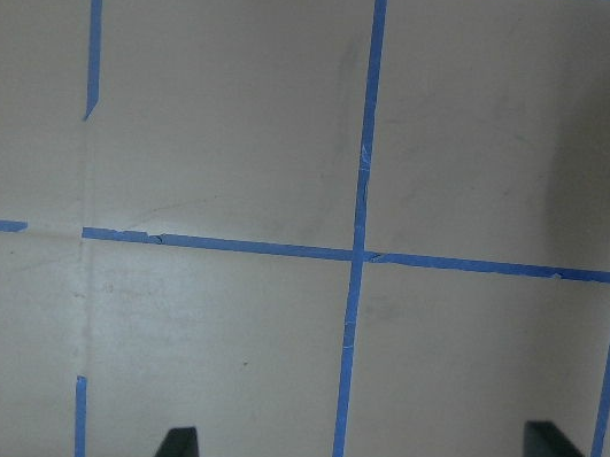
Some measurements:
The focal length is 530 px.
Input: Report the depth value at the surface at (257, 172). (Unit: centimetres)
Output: 47.4 centimetres
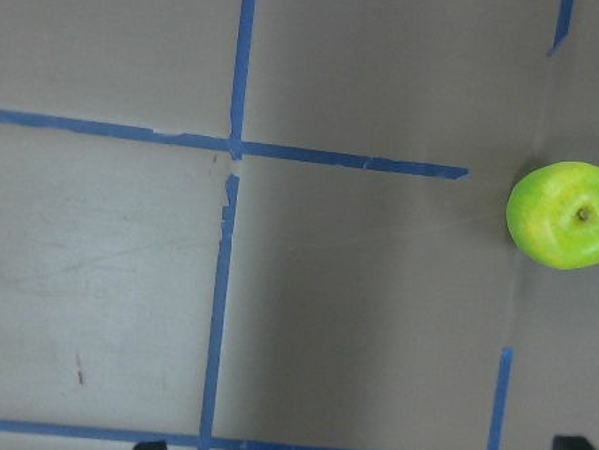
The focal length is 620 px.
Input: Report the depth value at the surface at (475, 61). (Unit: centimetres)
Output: 48.1 centimetres
